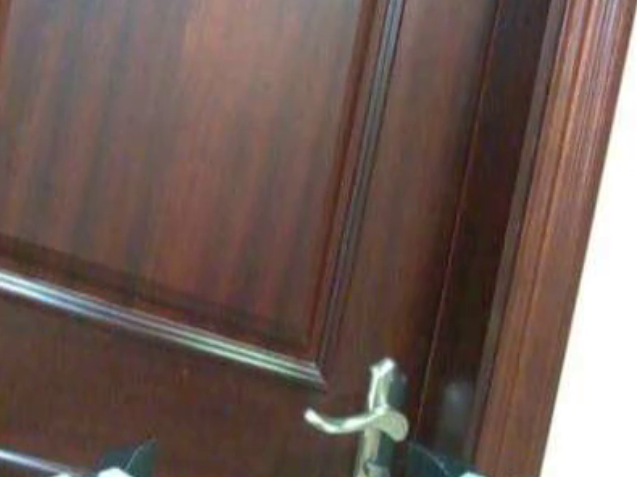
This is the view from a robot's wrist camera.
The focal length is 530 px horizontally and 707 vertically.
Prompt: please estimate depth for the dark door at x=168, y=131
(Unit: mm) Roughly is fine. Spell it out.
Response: Five hundred fifty millimetres.

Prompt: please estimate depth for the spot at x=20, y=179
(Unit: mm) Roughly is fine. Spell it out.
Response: Five hundred five millimetres.

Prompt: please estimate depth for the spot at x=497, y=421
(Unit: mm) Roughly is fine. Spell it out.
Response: Five hundred thirty-four millimetres.

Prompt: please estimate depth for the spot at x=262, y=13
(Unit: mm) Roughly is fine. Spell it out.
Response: Five hundred eighty millimetres.

